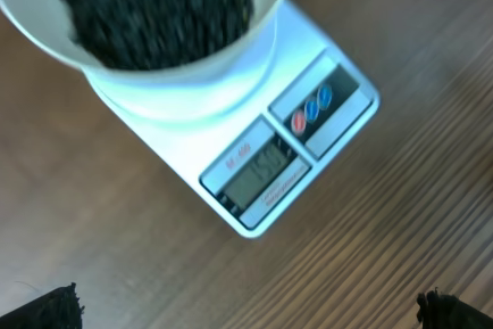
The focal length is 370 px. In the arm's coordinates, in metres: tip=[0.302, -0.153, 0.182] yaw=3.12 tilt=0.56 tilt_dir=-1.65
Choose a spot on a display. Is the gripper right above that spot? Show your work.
Display: pixel (262, 169)
Going straight down, the gripper lands at: (248, 249)
Error right in the picture ~ 0.010 m
Error up in the picture ~ 0.060 m
Picture right, in the arm's axes = (cos(yaw), sin(yaw)) = (cos(3.12), sin(3.12)) = (-1.000, 0.022)
Picture up, in the arm's axes = (-sin(yaw), cos(yaw)) = (-0.022, -1.000)
Move = error right * picture right + error up * picture up = 0.010 * (-1.000, 0.022) + 0.060 * (-0.022, -1.000) = (-0.011, -0.060) m
Target = tip + move = (0.302, -0.153) + (-0.011, -0.060) = (0.291, -0.213) m
Distance to move = sqrt((-0.011)**2 + (-0.060)**2) = 0.061 m
Lined up (within 0.02 m)? 0.061 >= 0.02, so no
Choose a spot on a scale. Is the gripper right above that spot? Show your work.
Scale: pixel (250, 129)
Going straight down, the gripper lands at: (248, 249)
Error right in the picture ~ 0.000 m
Error up in the picture ~ 0.089 m
Picture right, in the arm's axes = (cos(yaw), sin(yaw)) = (cos(3.12), sin(3.12)) = (-1.000, 0.022)
Picture up, in the arm's axes = (-sin(yaw), cos(yaw)) = (-0.022, -1.000)
Move = error right * picture right + error up * picture up = 0.000 * (-1.000, 0.022) + 0.089 * (-0.022, -1.000) = (-0.002, -0.089) m
Target = tip + move = (0.302, -0.153) + (-0.002, -0.089) = (0.300, -0.242) m
Distance to move = sqrt((-0.002)**2 + (-0.089)**2) = 0.089 m
Lined up (within 0.02 m)? 0.089 >= 0.02, so no
